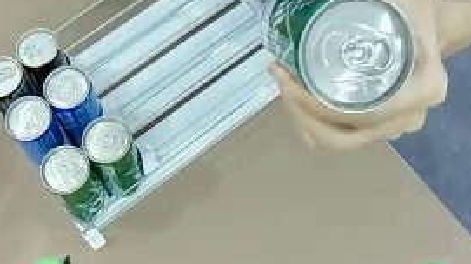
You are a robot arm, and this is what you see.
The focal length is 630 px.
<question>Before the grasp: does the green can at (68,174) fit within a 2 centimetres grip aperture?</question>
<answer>No</answer>
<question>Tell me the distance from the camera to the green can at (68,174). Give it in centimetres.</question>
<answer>Roughly 62.2 centimetres</answer>
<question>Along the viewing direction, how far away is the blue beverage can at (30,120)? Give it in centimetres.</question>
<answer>Roughly 64.3 centimetres</answer>
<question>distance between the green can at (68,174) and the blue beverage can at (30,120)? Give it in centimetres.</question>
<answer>Roughly 7.5 centimetres</answer>
